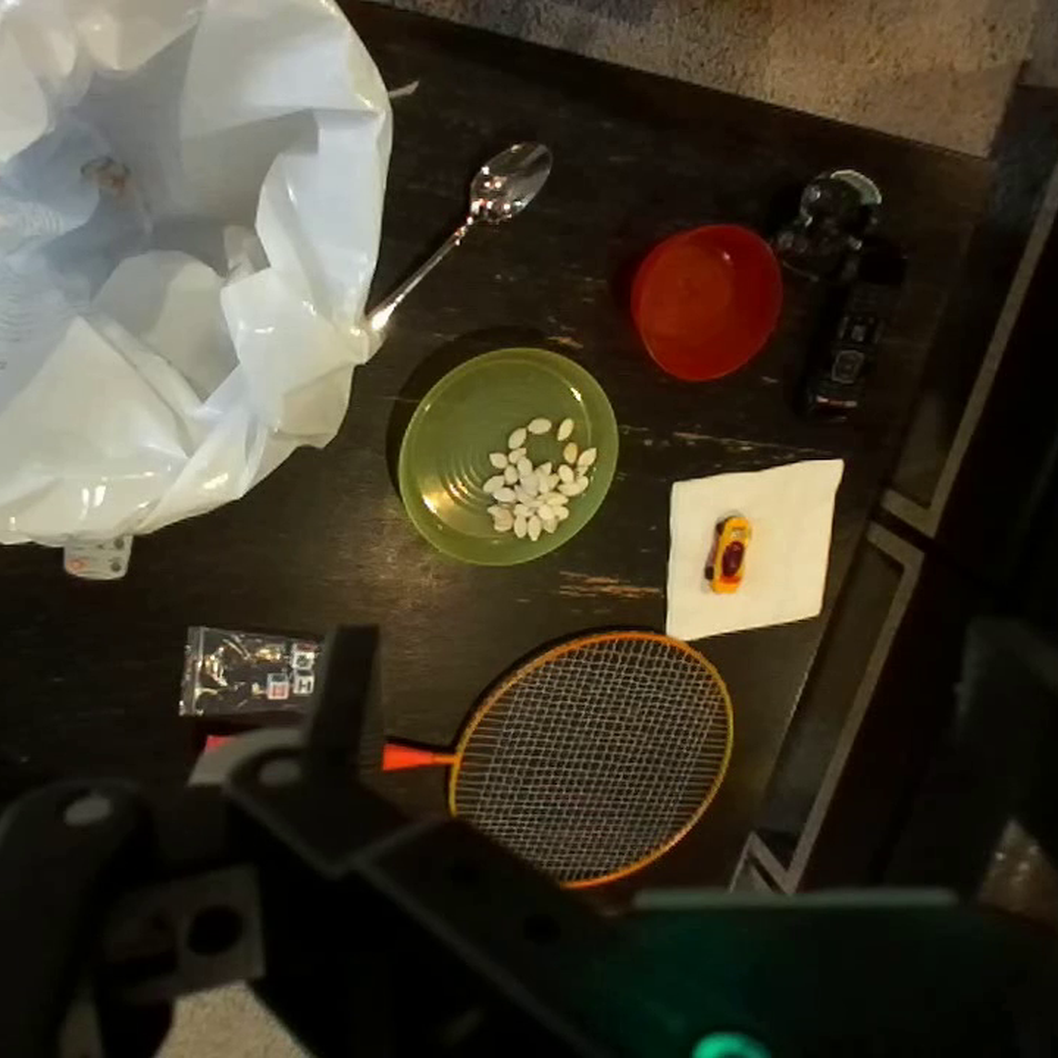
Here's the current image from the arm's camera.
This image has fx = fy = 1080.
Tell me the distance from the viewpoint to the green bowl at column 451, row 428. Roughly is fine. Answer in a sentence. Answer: The estimated depth of the green bowl at column 451, row 428 from the camera is 34 inches.
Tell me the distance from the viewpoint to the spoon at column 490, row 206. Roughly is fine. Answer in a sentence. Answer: The estimated depth of the spoon at column 490, row 206 from the camera is 31 inches.
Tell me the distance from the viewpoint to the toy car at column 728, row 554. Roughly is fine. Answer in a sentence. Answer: The estimated depth of the toy car at column 728, row 554 from the camera is 39 inches.
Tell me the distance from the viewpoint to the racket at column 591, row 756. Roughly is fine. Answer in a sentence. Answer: The estimated depth of the racket at column 591, row 756 from the camera is 41 inches.
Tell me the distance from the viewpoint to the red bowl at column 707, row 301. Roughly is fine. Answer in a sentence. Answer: The estimated depth of the red bowl at column 707, row 301 from the camera is 34 inches.
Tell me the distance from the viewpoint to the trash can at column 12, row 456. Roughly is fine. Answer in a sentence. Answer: The estimated depth of the trash can at column 12, row 456 from the camera is 19 inches.
